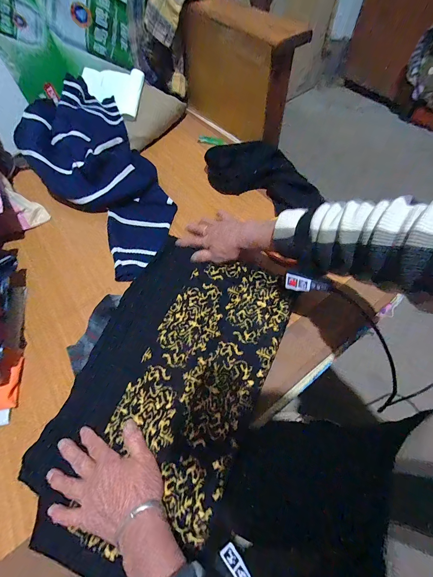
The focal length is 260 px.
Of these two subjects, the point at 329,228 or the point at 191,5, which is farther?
the point at 191,5

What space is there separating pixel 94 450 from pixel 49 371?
0.166 metres

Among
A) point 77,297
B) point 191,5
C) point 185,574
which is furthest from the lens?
point 191,5

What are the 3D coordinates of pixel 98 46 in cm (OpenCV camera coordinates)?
(-31.5, -64.6, 70.5)

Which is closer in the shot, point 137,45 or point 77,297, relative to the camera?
point 77,297

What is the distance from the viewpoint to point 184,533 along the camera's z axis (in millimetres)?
308

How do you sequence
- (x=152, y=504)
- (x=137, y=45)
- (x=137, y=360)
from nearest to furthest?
1. (x=152, y=504)
2. (x=137, y=360)
3. (x=137, y=45)

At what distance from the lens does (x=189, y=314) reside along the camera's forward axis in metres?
0.460

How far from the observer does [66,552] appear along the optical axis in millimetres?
313

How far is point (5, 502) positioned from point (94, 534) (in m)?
0.151

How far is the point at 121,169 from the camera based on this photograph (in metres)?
0.598

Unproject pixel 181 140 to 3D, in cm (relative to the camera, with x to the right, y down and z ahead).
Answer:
(-9.7, -41.1, 73.5)

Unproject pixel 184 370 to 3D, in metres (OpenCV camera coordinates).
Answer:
(-0.050, 0.124, 0.403)

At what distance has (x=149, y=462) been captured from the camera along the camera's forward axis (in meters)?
0.337

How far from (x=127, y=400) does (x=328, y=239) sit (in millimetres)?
358

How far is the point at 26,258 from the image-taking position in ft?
1.849

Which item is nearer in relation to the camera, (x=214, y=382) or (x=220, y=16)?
(x=214, y=382)

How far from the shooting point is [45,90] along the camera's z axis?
2.301ft

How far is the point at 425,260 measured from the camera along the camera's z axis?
225 mm

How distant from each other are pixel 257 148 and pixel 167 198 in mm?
243

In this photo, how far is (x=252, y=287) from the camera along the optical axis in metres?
0.460

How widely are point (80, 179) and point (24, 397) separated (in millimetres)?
457

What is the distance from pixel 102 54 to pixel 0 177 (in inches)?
17.28
